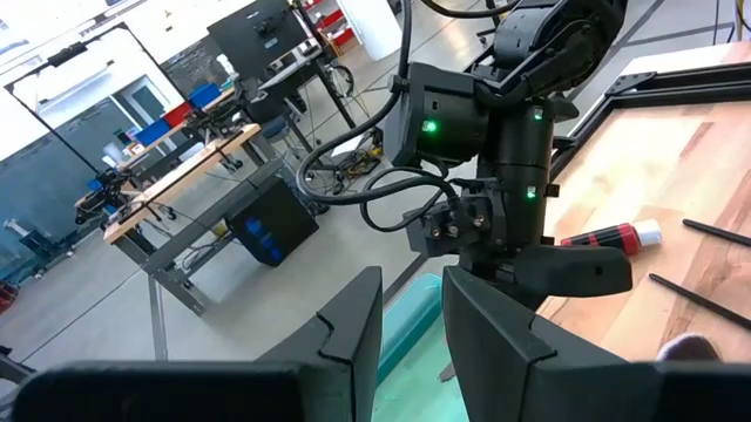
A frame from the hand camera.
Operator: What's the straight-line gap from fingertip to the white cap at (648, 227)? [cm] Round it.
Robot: 41
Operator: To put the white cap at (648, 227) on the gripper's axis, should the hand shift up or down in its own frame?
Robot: down
